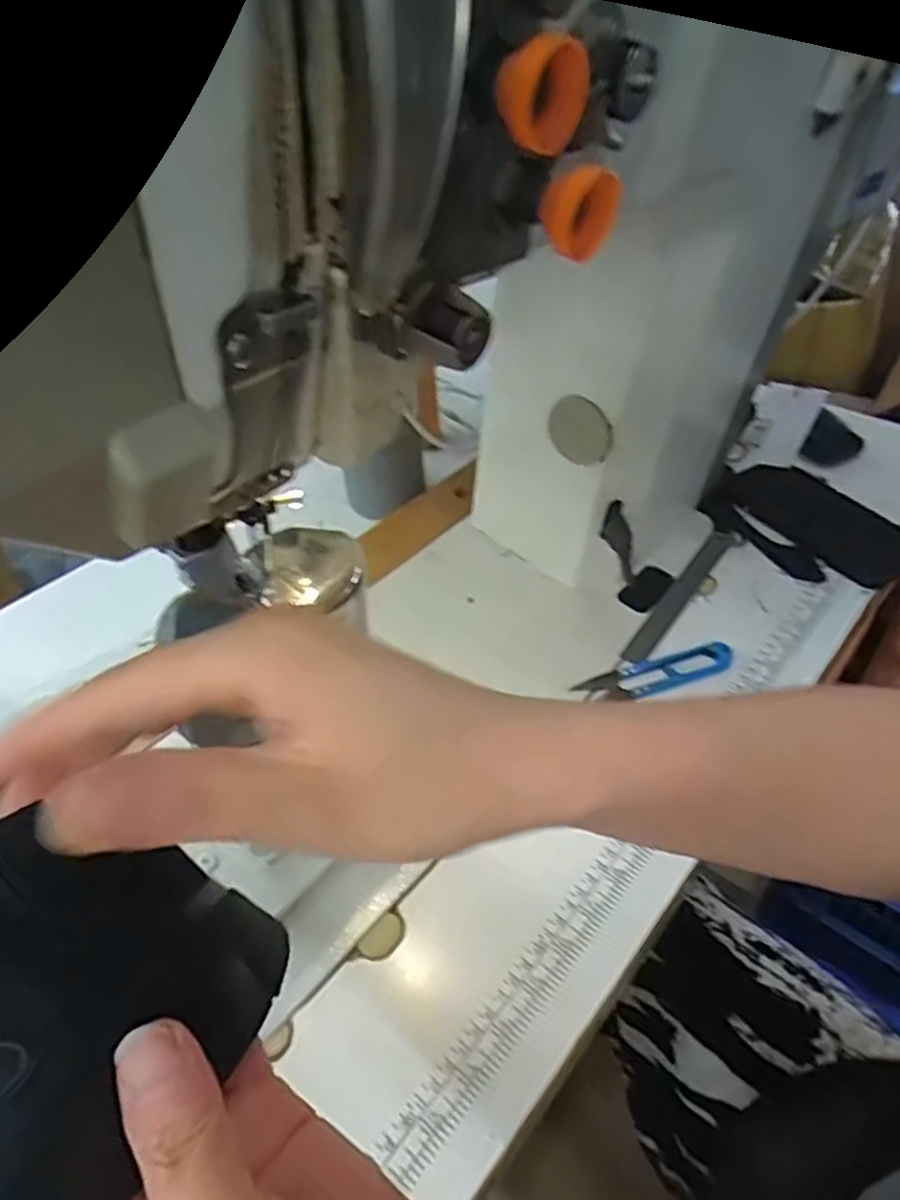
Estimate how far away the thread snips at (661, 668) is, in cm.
50.2
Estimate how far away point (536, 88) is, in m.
0.16
